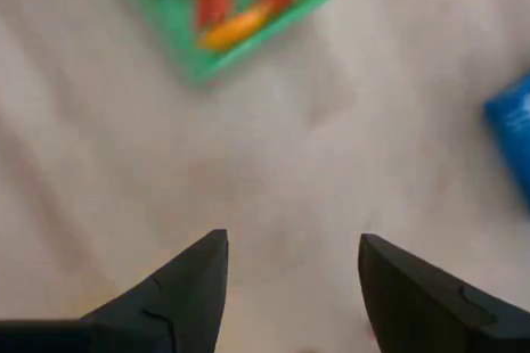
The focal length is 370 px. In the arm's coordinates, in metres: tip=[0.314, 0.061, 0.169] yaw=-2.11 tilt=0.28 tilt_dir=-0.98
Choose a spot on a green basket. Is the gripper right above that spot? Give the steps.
Green basket: pixel (168, 8)
Going straight down, the gripper lands at: (250, 182)
Offset right in the picture ≈ -0.058 m
Offset up in the picture ≈ 0.124 m
Picture right, in the arm's axes = (cos(yaw), sin(yaw)) = (cos(-2.11), sin(-2.11)) = (-0.513, -0.858)
Picture up, in the arm's axes = (-sin(yaw), cos(yaw)) = (0.858, -0.513)
Move = offset right · picture right + offset up · picture up = -0.058 · (-0.513, -0.858) + 0.124 · (0.858, -0.513) = (0.136, -0.014) m
Goal = tip + move = (0.314, 0.061) + (0.136, -0.014) = (0.450, 0.047) m
Length of the move = √(0.136² + (-0.014)²) = 0.137 m
Lined up (within 0.02 m)? 0.137 ≥ 0.02, so no
